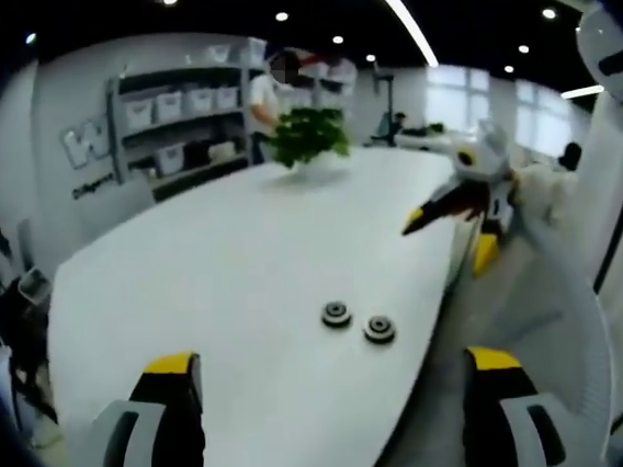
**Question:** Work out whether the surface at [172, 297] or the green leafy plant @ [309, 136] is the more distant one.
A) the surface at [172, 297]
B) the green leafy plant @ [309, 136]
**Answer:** B

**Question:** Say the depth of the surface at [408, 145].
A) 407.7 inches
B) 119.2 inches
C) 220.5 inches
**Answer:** B

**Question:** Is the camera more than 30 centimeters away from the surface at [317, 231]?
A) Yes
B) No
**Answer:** A

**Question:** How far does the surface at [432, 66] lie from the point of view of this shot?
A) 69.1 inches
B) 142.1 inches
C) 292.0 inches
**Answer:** B

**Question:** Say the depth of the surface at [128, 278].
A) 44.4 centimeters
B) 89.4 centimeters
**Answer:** A

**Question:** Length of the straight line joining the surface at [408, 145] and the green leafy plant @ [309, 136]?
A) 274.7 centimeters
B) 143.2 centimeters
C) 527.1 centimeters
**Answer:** A

